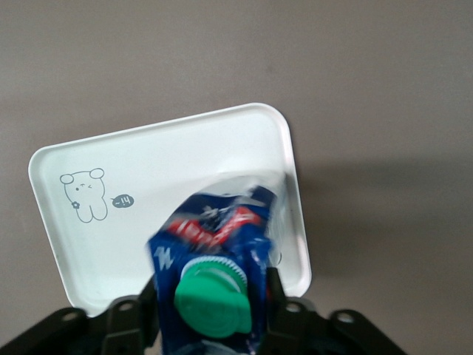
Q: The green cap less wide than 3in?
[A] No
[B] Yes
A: B
